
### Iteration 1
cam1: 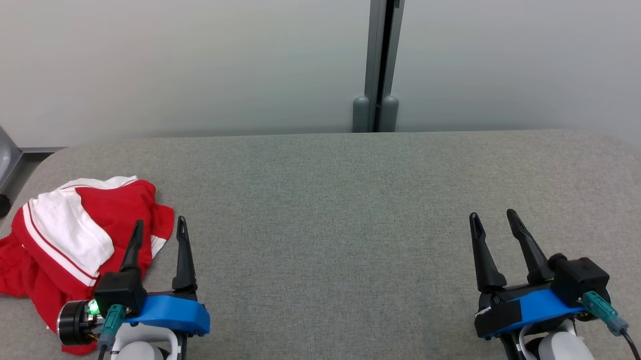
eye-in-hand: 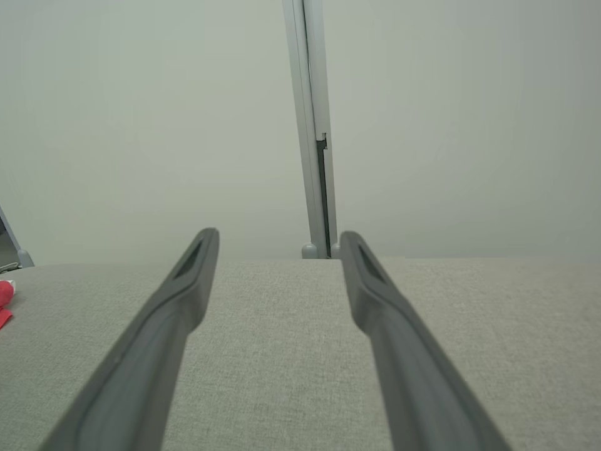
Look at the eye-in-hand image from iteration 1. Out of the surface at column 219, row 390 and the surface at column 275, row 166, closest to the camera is the surface at column 219, row 390.

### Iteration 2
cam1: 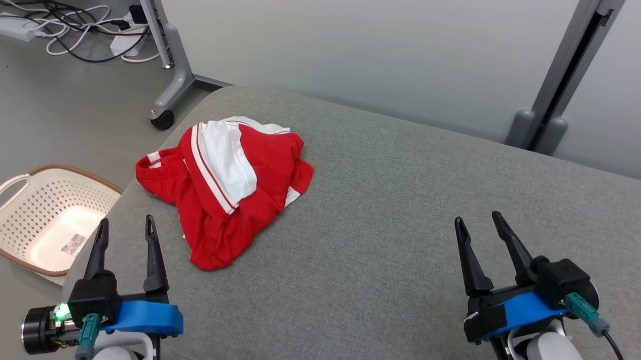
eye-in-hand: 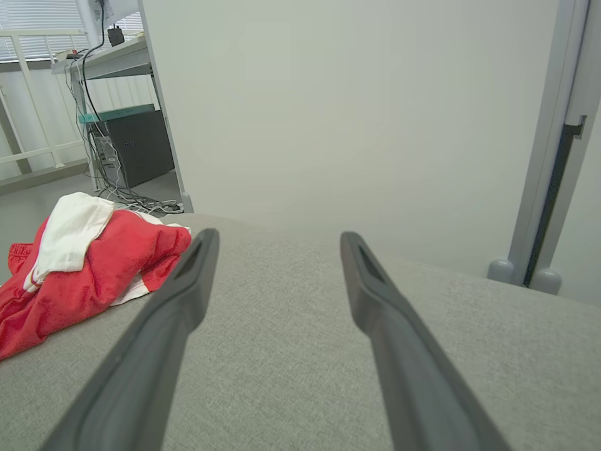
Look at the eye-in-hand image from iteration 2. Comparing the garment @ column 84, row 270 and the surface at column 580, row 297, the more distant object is the surface at column 580, row 297.

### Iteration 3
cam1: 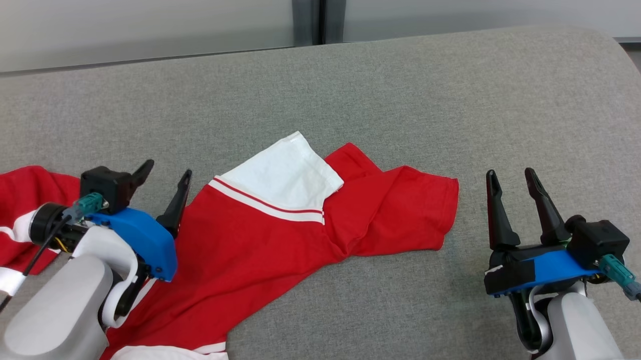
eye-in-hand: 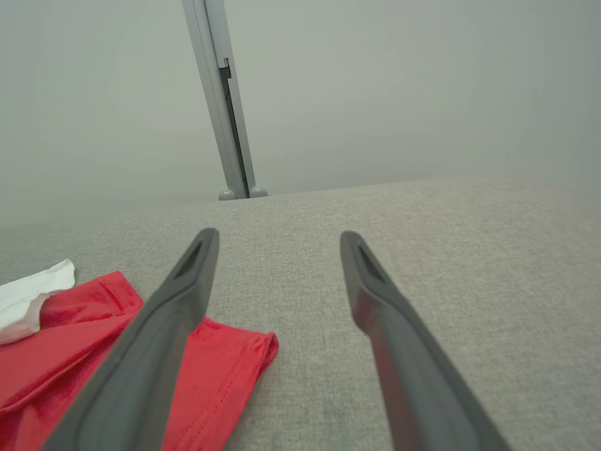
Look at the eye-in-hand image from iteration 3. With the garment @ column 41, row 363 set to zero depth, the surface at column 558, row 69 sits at 407mm.
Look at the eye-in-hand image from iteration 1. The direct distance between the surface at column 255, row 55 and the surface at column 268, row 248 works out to 433mm.
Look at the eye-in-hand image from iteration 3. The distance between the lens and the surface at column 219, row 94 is 568mm.
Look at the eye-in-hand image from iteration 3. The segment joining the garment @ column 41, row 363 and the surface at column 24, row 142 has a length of 675mm.
